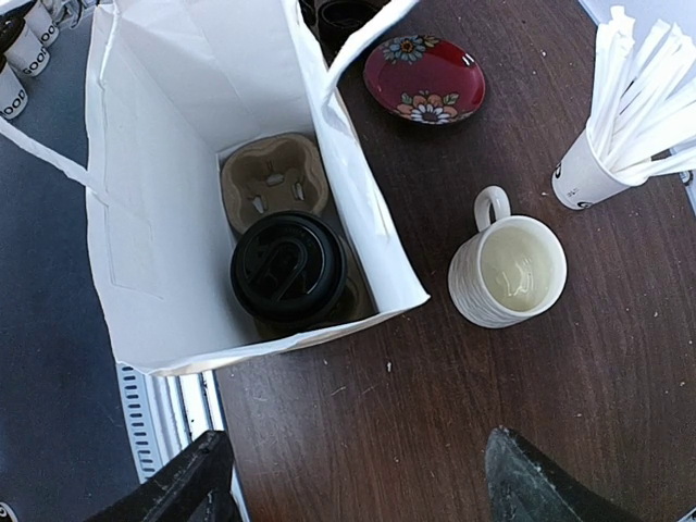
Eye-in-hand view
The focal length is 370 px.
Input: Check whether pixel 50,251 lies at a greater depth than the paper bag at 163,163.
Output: yes
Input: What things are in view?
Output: Paper bag, lidded cup, cup carrier, mug, floral dish, paper cups, white wrapped sticks, gripper fingers.
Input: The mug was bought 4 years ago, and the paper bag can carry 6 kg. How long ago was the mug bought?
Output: 4 years ago
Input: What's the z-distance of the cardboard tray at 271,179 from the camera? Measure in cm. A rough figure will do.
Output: about 40 centimetres
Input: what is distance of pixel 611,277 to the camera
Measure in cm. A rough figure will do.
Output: about 38 centimetres
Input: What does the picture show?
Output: A robot gripper's view of a dark wooden table with an open white paper bag holding a lidded cup in a carrier, next to a mug, a small floral dish and a cup of white paper-wrapped sticks.
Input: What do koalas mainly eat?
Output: Koalas mainly eat eucalyptus leaves.
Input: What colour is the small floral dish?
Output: The dish is dark red.
